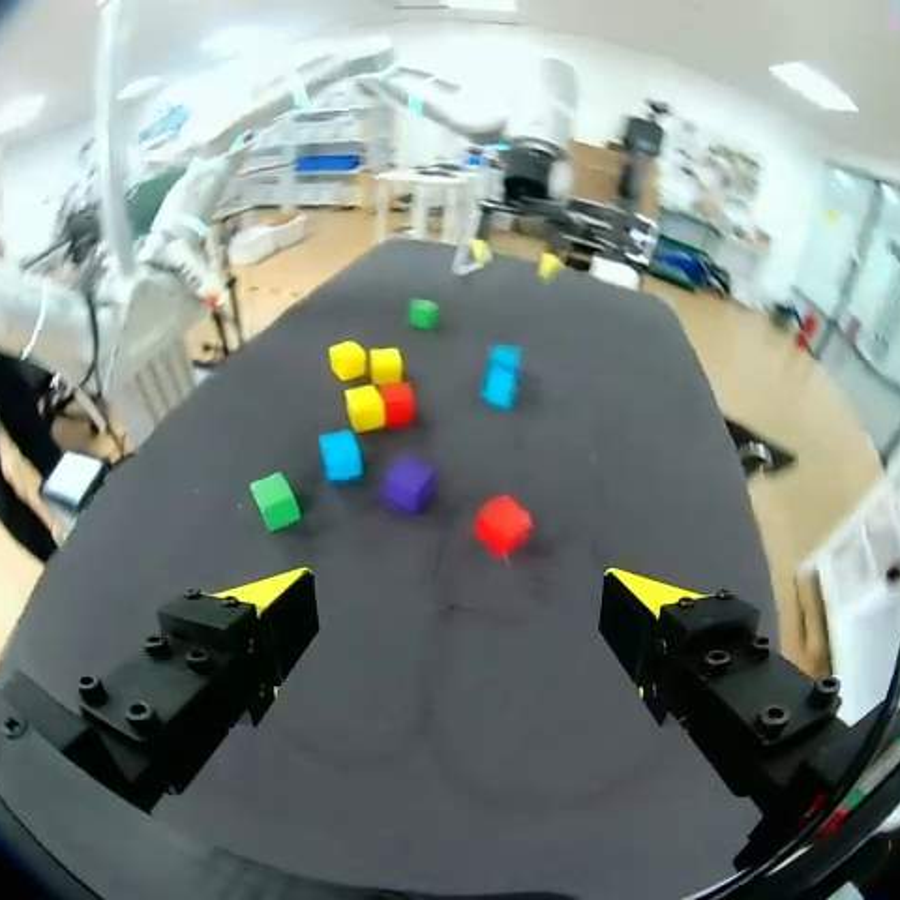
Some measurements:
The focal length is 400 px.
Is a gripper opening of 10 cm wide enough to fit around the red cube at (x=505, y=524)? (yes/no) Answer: yes
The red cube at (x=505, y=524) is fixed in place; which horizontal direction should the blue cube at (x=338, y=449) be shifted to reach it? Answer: right
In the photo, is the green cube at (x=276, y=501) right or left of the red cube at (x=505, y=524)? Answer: left
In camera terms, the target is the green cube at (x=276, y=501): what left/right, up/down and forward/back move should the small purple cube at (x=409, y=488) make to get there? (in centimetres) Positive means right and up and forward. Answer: (-10.0, -0.9, -3.2)
